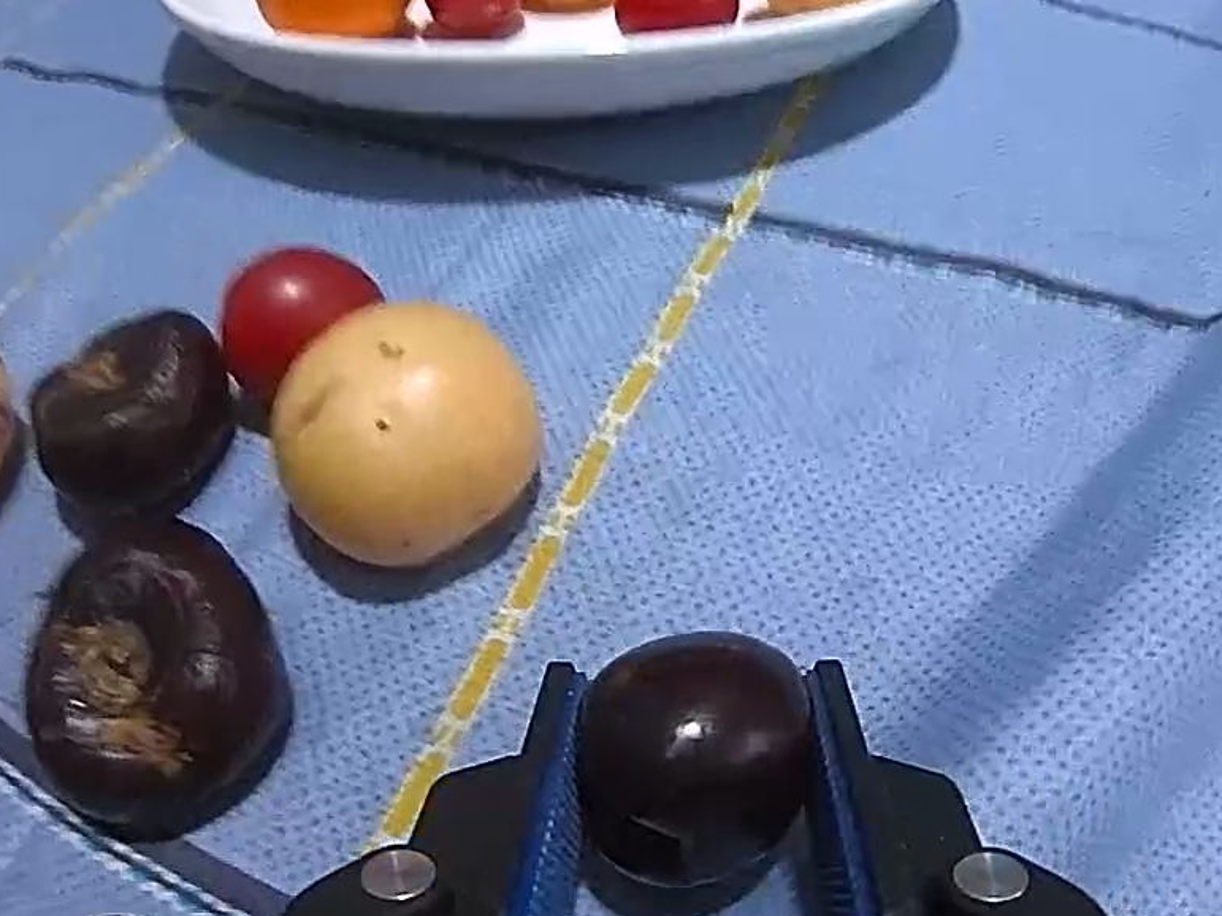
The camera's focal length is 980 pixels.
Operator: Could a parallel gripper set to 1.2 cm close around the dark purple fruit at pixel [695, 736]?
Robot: No
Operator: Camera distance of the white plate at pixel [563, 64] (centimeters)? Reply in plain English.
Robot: Relative to the camera, the white plate at pixel [563, 64] sits at a depth of 19.0 cm.
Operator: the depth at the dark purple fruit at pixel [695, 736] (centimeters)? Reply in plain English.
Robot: In this image, the depth of the dark purple fruit at pixel [695, 736] is roughly 10.2 cm.
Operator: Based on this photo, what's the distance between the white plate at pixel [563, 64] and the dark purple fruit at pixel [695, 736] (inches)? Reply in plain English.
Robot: Straight-line distance, the white plate at pixel [563, 64] to the dark purple fruit at pixel [695, 736]: 5.7 in.
